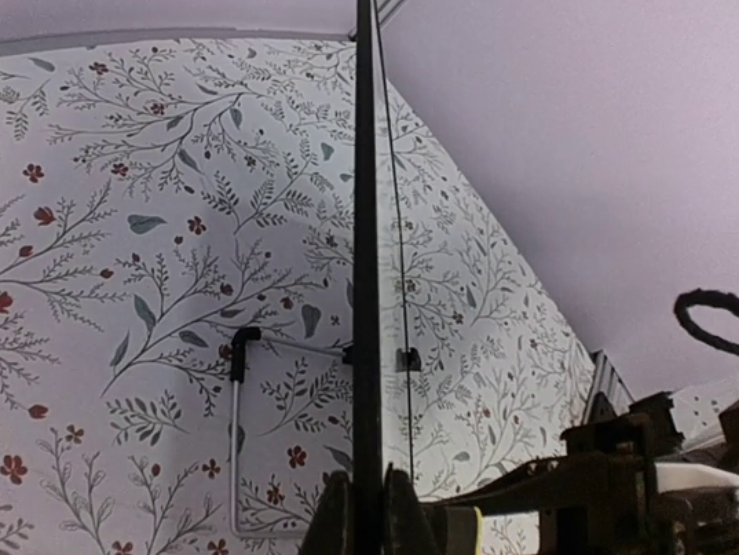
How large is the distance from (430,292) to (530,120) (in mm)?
372

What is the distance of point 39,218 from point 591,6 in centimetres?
74.6

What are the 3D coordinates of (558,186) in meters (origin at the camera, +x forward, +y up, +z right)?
(0.717, 0.146, 0.309)

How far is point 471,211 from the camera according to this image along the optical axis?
693 mm

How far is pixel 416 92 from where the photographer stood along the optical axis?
30.94 inches

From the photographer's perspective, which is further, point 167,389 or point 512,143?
point 512,143

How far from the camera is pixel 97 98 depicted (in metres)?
0.352

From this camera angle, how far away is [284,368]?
1.180ft

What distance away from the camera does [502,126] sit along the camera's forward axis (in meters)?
0.728

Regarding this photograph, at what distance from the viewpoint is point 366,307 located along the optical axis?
10.6cm

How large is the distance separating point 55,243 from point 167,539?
211 mm

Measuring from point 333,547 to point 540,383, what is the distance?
580 mm

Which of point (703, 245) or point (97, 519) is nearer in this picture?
point (97, 519)

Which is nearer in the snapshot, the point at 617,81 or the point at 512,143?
the point at 617,81

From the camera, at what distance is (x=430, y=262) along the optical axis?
21.95 inches

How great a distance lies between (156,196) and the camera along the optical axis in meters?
0.354

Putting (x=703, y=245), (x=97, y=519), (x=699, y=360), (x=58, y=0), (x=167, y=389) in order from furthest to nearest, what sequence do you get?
(x=699, y=360) > (x=703, y=245) > (x=58, y=0) > (x=167, y=389) > (x=97, y=519)

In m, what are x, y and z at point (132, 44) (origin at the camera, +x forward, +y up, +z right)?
(0.407, 0.241, -0.249)

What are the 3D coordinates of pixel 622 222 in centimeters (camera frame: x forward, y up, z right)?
(67.8, 8.4, 40.8)

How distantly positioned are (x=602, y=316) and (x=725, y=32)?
20.16 inches

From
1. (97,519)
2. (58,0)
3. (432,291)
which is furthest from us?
(432,291)

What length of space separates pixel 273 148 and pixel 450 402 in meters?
0.322

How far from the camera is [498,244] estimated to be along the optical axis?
0.701 meters
